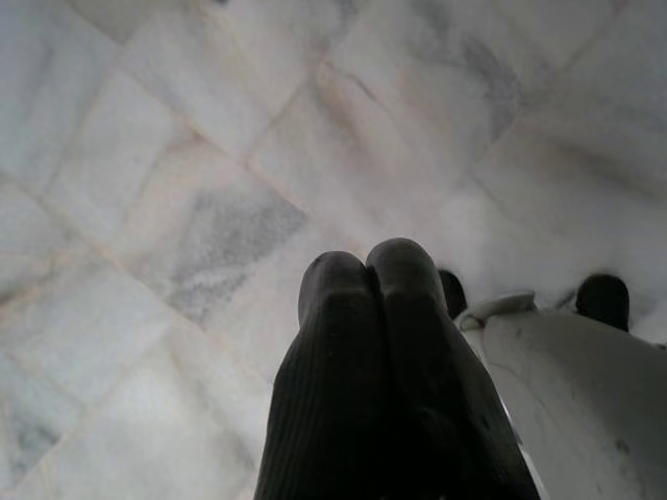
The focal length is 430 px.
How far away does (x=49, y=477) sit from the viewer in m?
0.71

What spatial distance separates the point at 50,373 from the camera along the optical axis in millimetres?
701

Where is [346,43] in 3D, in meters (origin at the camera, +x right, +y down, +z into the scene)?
(0.014, -0.308, 0.625)

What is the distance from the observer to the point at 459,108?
609 mm

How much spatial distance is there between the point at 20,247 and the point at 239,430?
476mm

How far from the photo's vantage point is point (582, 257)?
596 mm

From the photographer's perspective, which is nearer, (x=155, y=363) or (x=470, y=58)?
(x=470, y=58)

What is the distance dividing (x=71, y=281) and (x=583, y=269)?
795mm

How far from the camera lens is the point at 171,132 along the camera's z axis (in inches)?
25.98

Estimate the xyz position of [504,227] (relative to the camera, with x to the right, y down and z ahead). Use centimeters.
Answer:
(24.2, -3.2, 60.7)

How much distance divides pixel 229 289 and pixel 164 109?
30.0 cm

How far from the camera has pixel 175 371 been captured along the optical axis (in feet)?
2.21

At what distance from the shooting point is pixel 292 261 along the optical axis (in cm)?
64.5

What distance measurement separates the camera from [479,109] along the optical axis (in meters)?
0.60

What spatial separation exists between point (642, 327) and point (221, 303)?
0.62 metres

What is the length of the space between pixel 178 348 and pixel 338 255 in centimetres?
64.7

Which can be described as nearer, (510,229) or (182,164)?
(510,229)

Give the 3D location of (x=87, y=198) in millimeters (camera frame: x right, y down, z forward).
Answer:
(-407, -84, 683)

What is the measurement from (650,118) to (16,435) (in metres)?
1.11

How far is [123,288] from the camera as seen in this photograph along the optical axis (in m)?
0.68

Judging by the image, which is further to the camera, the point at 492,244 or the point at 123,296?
the point at 123,296
